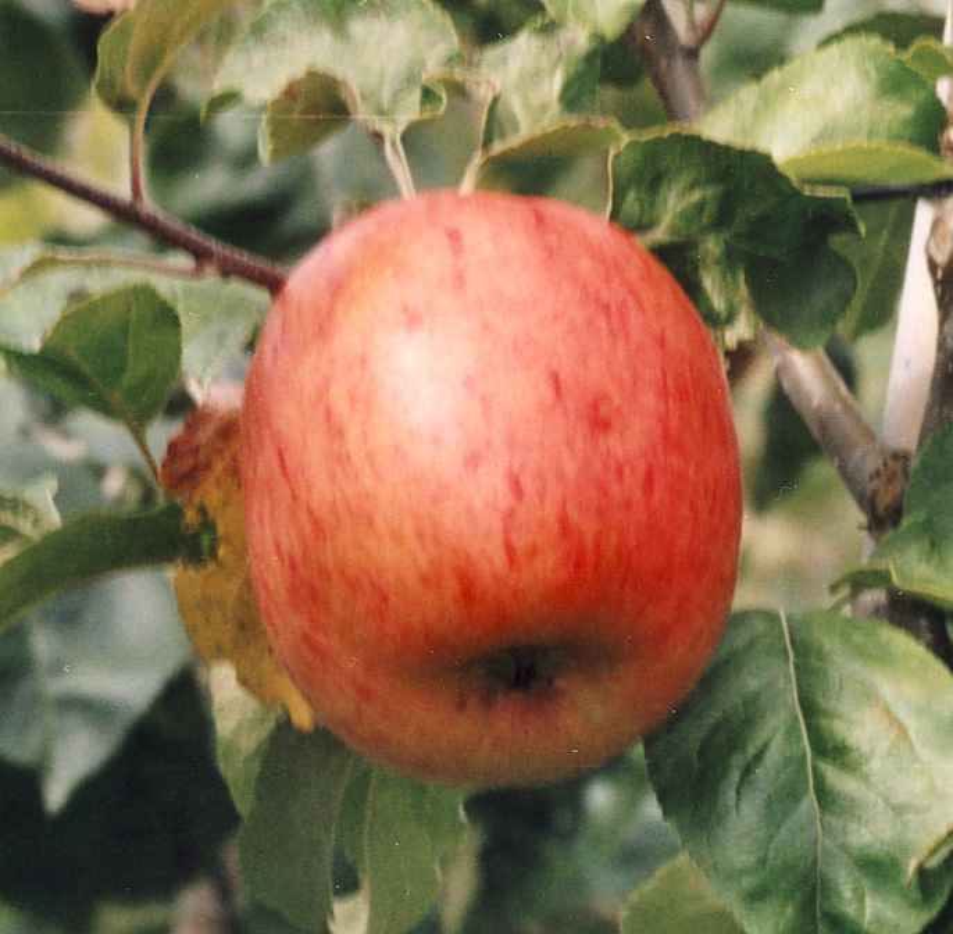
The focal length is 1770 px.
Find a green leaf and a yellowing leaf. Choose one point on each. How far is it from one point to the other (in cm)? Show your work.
Green leaf: pixel (736, 232), depth ≈ 25.8 cm
Yellowing leaf: pixel (231, 567), depth ≈ 27.7 cm
Difference across the image ≈ 9.1 cm
Depth difference = 27.7 - 25.8 = 1.9 cm
Total distance = √(difference across the image² + depth difference²) = √(9.1² + 1.9²) = 9.3 cm
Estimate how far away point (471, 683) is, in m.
0.24
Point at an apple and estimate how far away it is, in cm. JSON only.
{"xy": [491, 488], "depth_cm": 22.3}
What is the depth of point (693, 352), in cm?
24.3
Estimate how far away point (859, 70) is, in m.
0.26
